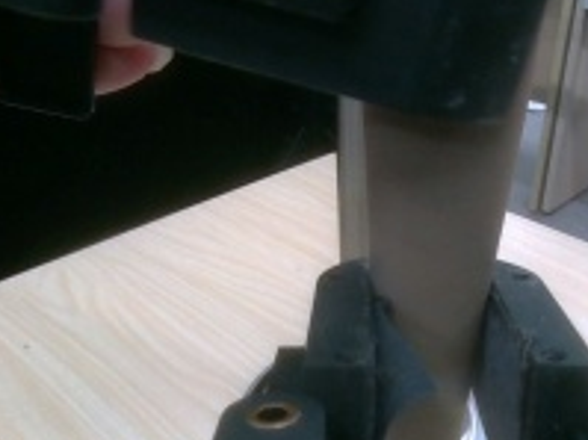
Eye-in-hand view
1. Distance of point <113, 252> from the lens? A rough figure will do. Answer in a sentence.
It's 552 mm away.
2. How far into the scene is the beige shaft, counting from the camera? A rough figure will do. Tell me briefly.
Estimated at 77 mm.
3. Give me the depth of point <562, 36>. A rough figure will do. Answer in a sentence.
Its depth is about 1592 mm.
